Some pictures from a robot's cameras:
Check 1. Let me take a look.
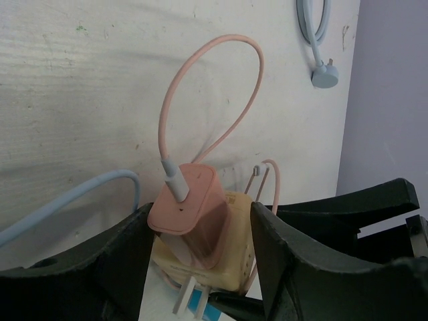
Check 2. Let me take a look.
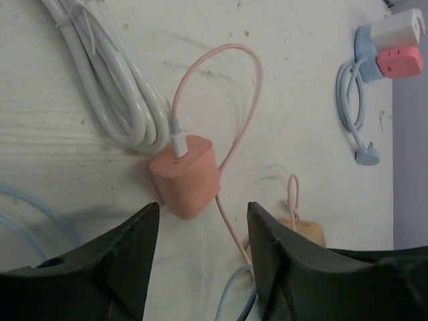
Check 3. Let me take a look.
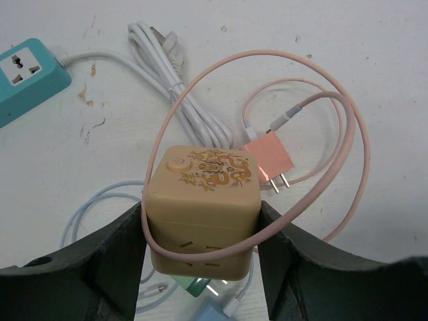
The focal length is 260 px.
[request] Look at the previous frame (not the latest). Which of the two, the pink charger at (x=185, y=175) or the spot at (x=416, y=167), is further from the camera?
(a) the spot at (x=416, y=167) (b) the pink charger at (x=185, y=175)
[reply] (a) the spot at (x=416, y=167)
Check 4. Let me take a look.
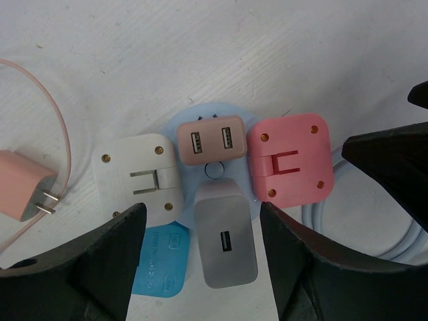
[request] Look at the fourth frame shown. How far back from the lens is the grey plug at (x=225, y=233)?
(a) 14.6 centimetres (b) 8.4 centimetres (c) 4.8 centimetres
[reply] (a) 14.6 centimetres
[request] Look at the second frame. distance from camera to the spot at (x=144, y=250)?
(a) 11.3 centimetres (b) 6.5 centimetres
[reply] (a) 11.3 centimetres
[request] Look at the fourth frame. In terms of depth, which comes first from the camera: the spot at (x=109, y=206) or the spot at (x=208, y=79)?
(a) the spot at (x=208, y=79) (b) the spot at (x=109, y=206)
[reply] (b) the spot at (x=109, y=206)
